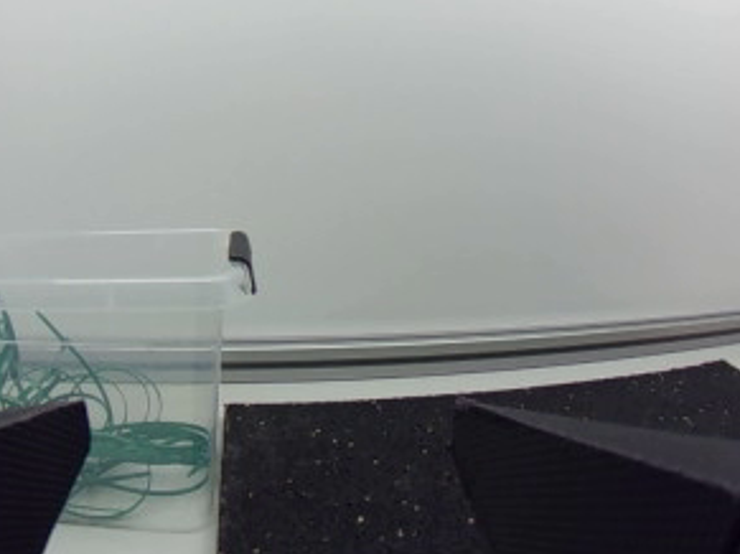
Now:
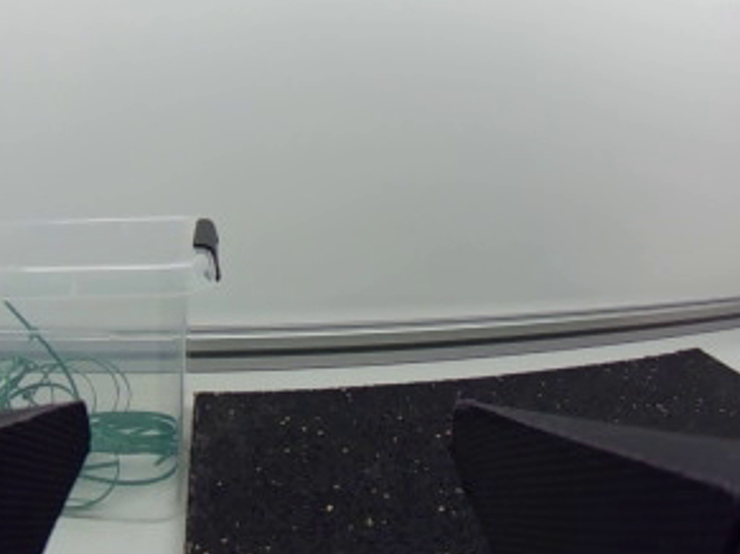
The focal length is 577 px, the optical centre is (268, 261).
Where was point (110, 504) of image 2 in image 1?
[141, 514]
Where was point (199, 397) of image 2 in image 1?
[230, 408]
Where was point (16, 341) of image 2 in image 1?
[48, 352]
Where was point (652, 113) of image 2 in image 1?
[677, 124]
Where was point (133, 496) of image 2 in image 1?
[164, 507]
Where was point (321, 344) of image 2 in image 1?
[350, 355]
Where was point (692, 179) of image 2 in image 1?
[718, 190]
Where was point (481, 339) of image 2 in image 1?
[509, 351]
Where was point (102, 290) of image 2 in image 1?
[139, 302]
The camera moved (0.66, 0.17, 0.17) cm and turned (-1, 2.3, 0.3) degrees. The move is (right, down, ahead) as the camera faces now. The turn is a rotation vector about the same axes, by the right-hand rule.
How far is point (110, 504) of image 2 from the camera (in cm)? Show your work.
Same point in image 1: (141, 514)
Lens distortion: too large to triangulate
Depth by eye: about 34.4 cm
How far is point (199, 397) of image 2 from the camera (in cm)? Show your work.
Same point in image 1: (230, 408)
Lens distortion: small
Corrected for the turn = (230, 408) rotated by (1, -2.3, -0.3) degrees = (208, 398)
Shift in x = 208 - 199 = 9 px, too small to triangulate
Depth by eye: about 50.7 cm
